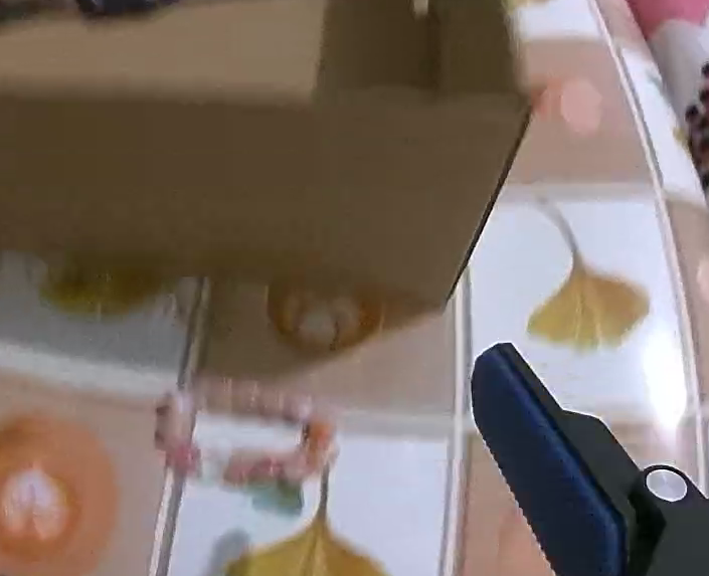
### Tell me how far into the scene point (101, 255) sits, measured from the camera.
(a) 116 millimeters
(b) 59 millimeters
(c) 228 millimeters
c

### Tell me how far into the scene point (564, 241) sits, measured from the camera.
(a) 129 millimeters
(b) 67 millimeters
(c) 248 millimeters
c

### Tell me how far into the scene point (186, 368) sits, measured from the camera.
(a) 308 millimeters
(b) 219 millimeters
b

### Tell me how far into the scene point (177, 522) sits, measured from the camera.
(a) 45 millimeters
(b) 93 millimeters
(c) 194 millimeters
c

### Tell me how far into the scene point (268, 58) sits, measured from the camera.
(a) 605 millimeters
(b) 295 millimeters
b

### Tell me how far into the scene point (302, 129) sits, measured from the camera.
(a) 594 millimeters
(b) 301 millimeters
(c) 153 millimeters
c

